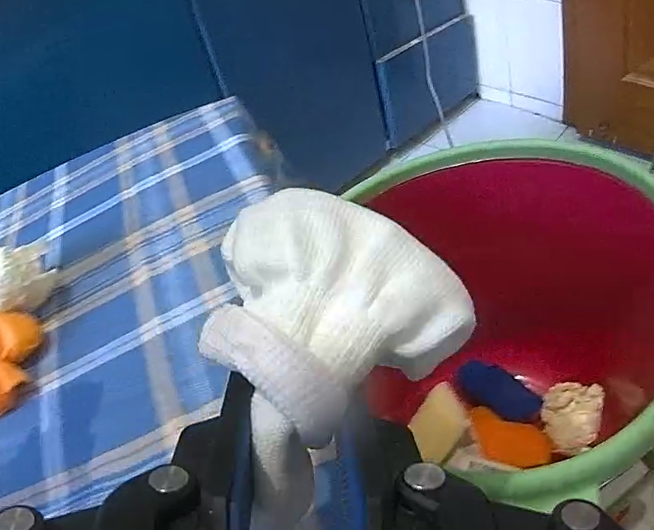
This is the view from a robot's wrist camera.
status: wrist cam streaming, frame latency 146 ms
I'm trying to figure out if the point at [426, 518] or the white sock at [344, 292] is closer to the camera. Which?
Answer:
The point at [426, 518]
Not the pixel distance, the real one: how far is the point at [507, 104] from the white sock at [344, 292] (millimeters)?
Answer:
Roughly 1432mm
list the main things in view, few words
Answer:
White knit fabric item, gripper, plaid cloth, round tub, small colored objects, blue panels, brown door
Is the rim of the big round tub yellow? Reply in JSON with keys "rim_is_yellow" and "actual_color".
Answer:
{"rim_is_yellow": false, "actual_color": "green"}
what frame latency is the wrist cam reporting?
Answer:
The wrist cam is reporting a frame latency of 146 ms.
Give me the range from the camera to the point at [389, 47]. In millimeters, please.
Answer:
Roughly 1096mm
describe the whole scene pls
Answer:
A black gripper is holding a bunched white knit fabric item in front of a surface covered with a plaid cloth. To the right is a round tub with a few small colored objects at the bottom, and there are blue panels, white tiles and part of a brown door behind. A few orange and off-white items sit at the left edge of the cloth.
